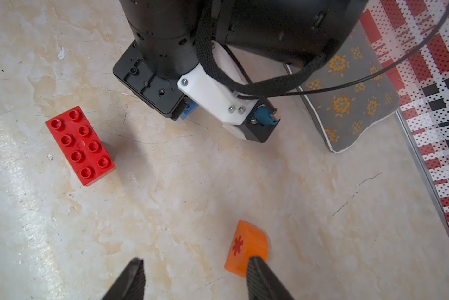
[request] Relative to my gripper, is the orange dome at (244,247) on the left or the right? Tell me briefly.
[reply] With respect to the fingers, the orange dome at (244,247) is located on the right.
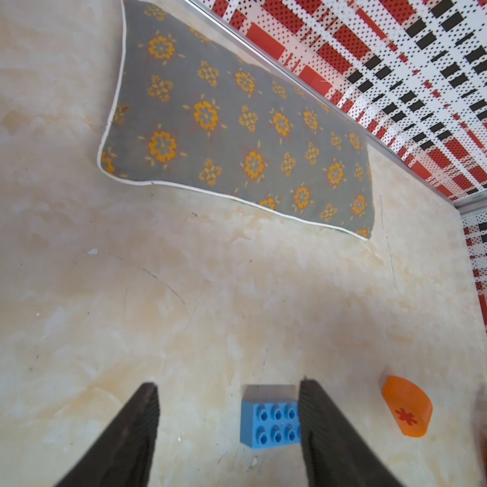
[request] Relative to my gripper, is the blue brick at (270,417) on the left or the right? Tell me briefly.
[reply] With respect to the fingers, the blue brick at (270,417) is located on the right.
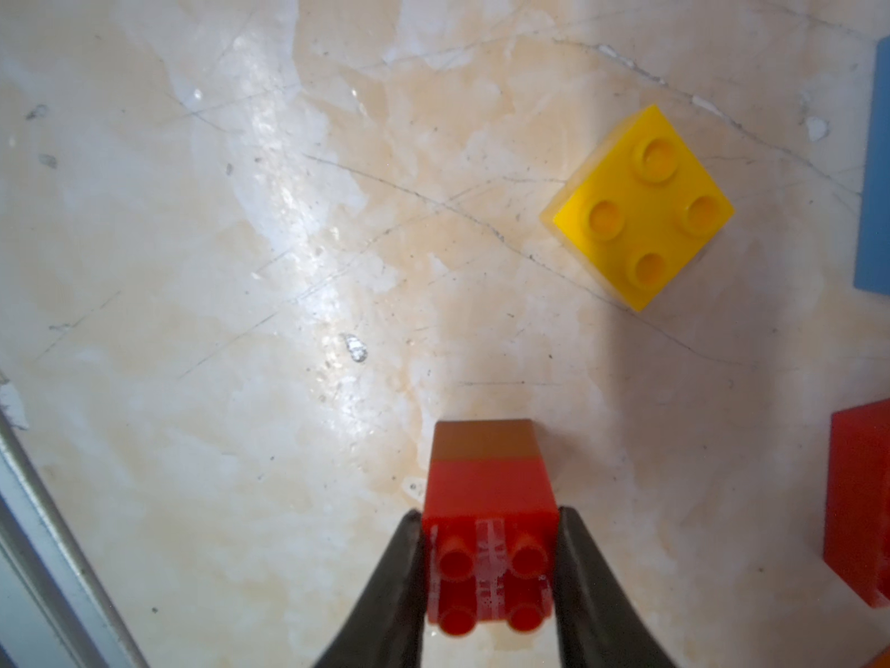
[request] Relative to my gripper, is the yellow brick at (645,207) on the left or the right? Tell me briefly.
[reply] With respect to the fingers, the yellow brick at (645,207) is located on the right.
